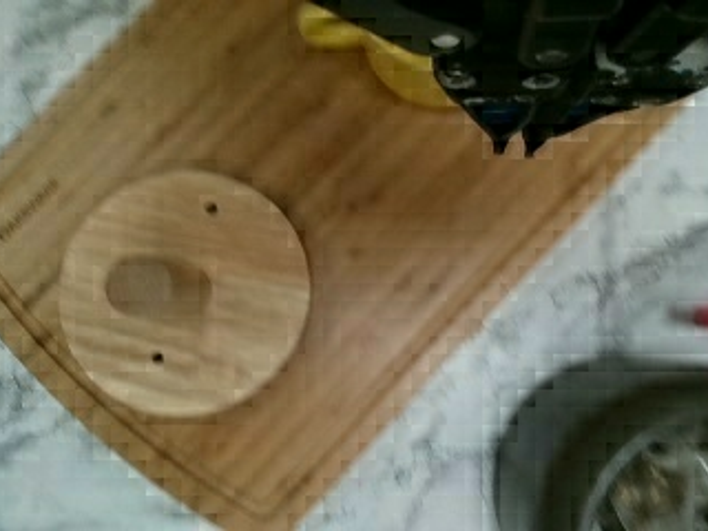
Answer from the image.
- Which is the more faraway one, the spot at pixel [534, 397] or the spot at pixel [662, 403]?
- the spot at pixel [534, 397]
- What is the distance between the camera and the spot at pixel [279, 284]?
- 38.8 cm
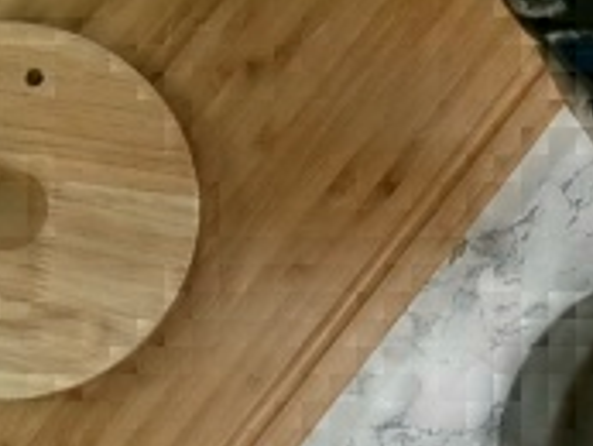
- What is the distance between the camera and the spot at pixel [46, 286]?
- 40.7 cm
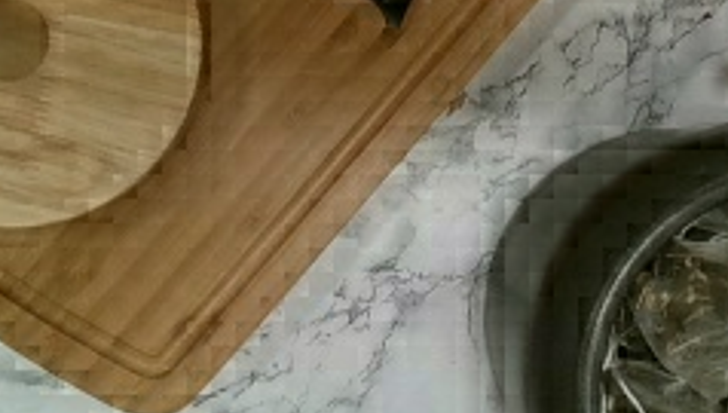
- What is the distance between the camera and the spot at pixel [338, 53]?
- 38.6 cm
